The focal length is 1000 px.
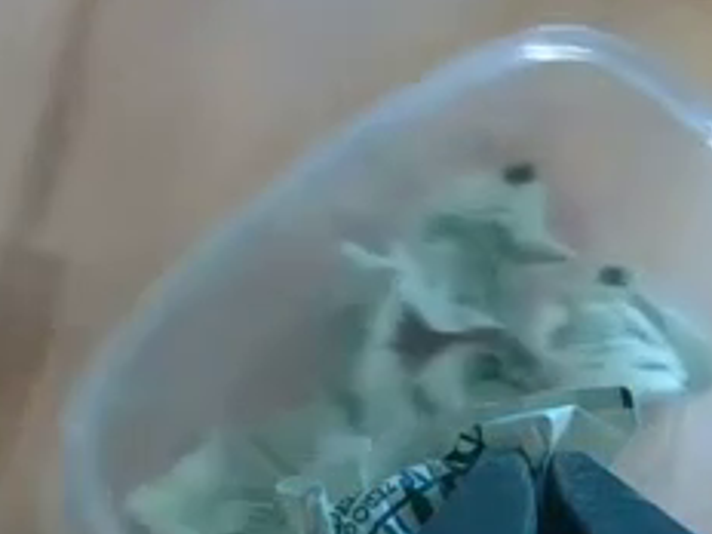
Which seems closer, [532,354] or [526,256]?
[532,354]

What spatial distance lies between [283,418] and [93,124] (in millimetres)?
75

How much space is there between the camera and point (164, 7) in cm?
23.1

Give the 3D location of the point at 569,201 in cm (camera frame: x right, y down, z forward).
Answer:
(4.9, -1.5, 22.4)

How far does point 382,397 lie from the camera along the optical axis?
0.17m

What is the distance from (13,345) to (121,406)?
0.02 m

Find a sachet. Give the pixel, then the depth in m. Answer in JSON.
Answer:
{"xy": [412, 492], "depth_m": 0.159}

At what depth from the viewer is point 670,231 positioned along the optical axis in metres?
0.24

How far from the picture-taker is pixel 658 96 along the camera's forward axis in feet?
0.65

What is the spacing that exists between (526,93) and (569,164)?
33 millimetres

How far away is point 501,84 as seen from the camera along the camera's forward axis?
0.626ft

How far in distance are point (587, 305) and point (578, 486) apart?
0.356 feet

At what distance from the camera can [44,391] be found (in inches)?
6.81

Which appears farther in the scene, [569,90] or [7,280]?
[569,90]

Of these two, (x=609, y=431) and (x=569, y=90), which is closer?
(x=609, y=431)

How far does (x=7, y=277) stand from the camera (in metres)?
0.18

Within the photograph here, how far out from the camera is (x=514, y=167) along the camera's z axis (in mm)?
216

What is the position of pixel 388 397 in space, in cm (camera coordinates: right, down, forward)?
(0.6, 2.2, 16.9)
